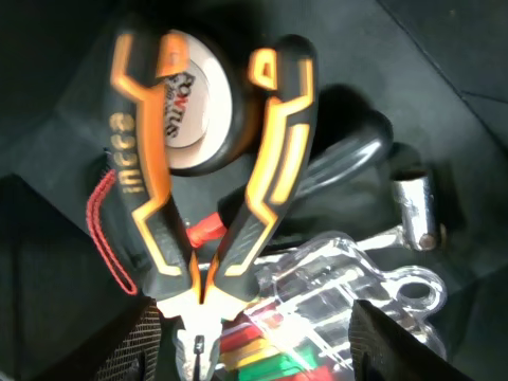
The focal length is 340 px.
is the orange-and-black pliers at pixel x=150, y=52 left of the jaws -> yes
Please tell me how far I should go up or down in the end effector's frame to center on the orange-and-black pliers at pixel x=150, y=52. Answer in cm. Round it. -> 7 up
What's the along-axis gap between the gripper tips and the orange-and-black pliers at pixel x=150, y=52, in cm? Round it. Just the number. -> 2
